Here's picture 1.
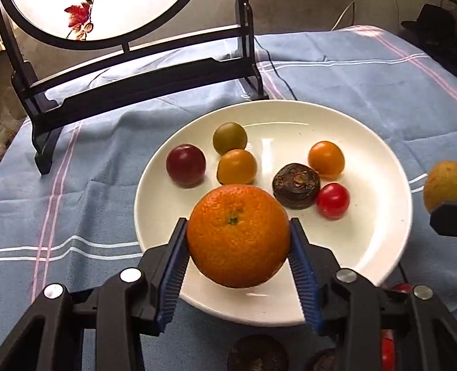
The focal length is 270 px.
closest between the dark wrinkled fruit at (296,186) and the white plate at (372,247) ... the white plate
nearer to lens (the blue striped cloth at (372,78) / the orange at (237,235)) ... the orange
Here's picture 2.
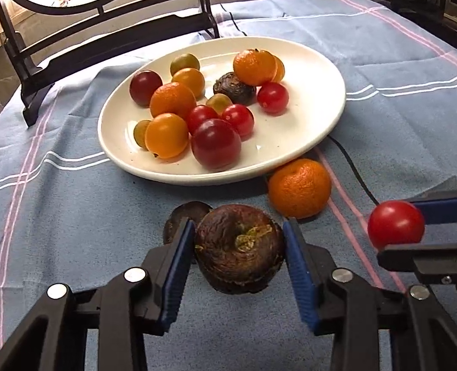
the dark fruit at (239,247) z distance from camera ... 10.9 cm
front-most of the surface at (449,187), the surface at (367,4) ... the surface at (449,187)
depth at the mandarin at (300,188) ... 16.5 cm
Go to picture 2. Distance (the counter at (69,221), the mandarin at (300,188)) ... 19.5 cm
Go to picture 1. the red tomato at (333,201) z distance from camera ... 21.3 cm
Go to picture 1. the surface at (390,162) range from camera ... 22.7 cm
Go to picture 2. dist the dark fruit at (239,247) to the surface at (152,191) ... 12.8 cm
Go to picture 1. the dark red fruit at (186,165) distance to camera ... 25.5 cm
